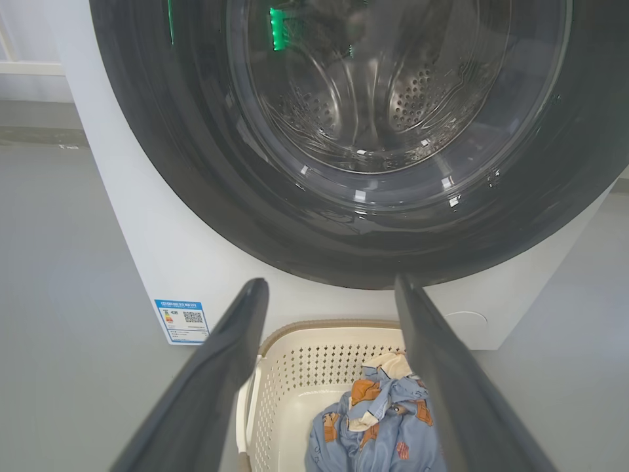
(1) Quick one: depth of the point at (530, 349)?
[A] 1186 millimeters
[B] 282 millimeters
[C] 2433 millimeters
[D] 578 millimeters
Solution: [D]
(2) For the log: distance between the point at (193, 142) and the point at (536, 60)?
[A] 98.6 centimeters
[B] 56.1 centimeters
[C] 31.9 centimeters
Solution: [C]
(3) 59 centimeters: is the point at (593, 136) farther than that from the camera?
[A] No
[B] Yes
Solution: [A]
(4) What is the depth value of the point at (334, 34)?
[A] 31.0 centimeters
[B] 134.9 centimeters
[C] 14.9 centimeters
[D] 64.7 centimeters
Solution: [A]
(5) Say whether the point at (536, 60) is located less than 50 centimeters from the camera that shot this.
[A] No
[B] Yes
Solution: [B]
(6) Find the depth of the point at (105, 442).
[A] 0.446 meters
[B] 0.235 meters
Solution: [A]
